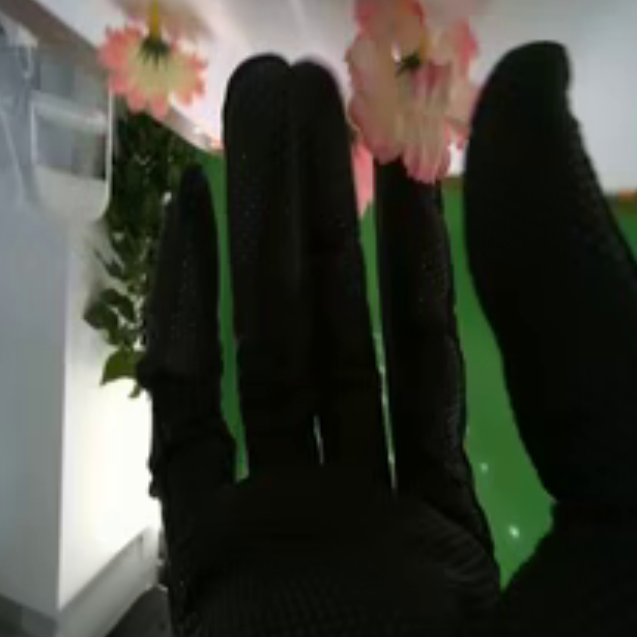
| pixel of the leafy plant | (x=128, y=215) |
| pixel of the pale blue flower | Not in view. |
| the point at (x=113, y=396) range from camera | 2.75 meters. |
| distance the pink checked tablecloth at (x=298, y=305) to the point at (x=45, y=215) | Not visible. |
